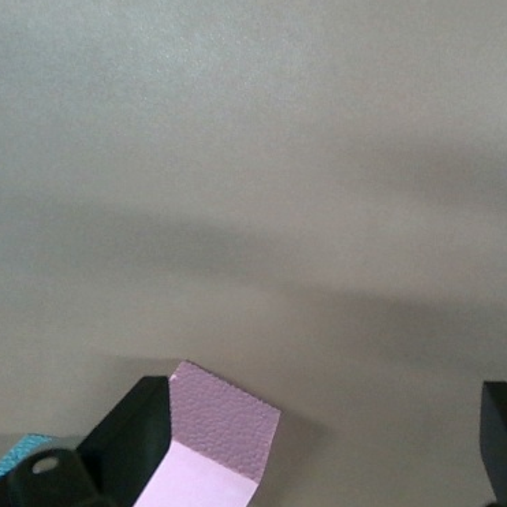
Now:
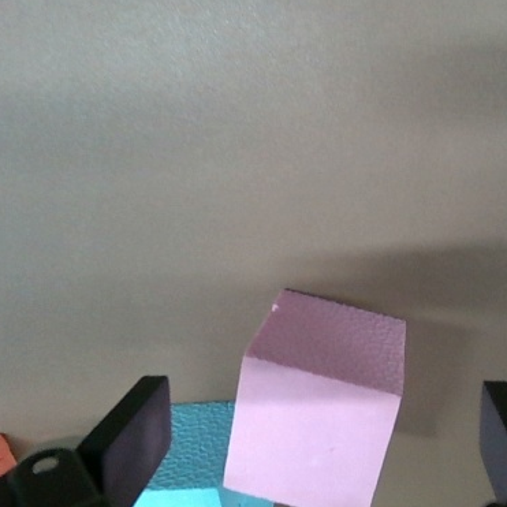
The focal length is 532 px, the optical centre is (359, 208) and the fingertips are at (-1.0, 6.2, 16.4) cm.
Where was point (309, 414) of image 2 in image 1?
[178, 482]
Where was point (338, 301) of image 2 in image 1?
[228, 381]
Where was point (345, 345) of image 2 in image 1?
[225, 426]
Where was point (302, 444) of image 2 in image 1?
out of view
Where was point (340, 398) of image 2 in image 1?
[208, 475]
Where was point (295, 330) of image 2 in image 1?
[187, 402]
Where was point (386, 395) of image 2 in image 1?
[246, 480]
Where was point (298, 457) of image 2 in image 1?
out of view
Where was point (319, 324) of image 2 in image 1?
[207, 401]
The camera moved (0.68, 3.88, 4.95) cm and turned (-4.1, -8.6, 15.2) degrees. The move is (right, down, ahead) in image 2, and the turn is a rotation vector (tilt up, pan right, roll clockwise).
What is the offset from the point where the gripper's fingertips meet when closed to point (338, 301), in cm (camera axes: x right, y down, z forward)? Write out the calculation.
Match in image 1: (228, 381)
Lens distortion: small
With the camera's turn undone = (228, 381) rotated by (4.1, 8.6, -15.2) degrees = (354, 354)
Parallax in y = 354 - 301 = 53 px
Pixels from centre = 354 - 208 = 146 px
Depth = (focal length * move down - pixels from centre * move ahead) / parallax = (532 * 3.88 - 146 * 4.95) / 53 = (2064.16 - 722.7) / 53 = 1341.46 / 53 = 25.3 cm
Right of the camera = (x - centre x) * depth / focal length = (338 - 359) * 25.3 / 532 = -1.0 cm
Down from the camera = (y - centre y) * depth / focal length = (301 - 208) * 25.3 / 532 = 4.4 cm
From the fingertips = (right, down, depth) - fingertips = (-1.0, 4.4, 25.3) - (-1.0, 6.2, 16.4) = (0.0, -1.8, 8.9) cm
Between the fingers? no
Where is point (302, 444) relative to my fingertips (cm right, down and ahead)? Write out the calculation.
Match in image 1: out of view, so can't triangulate
Estimated depth ~ 20.0 cm
Right of the camera = (x - centre x) * depth / focal length = (302 - 359) * 20.0 / 532 = -2.1 cm
Down from the camera = (y - centre y) * depth / focal length = (444 - 208) * 20.0 / 532 = 8.9 cm
From the fingertips = (right, down, depth) - fingertips = (-2.1, 8.9, 20.0) - (-1.0, 6.2, 16.4) = (-1.1, 2.7, 3.6) cm
Between the fingers? no
